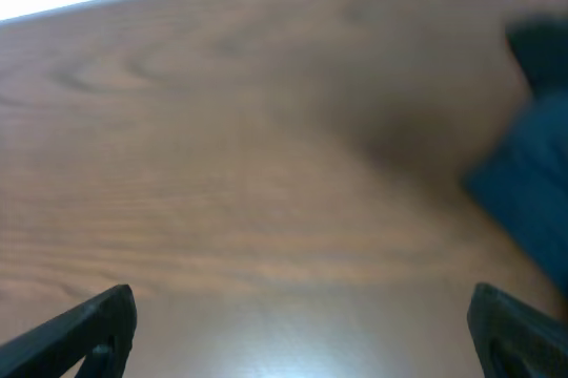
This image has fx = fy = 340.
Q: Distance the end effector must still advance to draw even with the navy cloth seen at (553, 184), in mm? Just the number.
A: 153
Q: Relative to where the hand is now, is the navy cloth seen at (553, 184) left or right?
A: right
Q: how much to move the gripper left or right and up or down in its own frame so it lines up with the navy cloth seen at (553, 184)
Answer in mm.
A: 182 to the right; 28 down
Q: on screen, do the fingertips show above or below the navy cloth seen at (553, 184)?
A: below
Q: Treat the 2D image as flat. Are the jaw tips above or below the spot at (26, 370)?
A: above
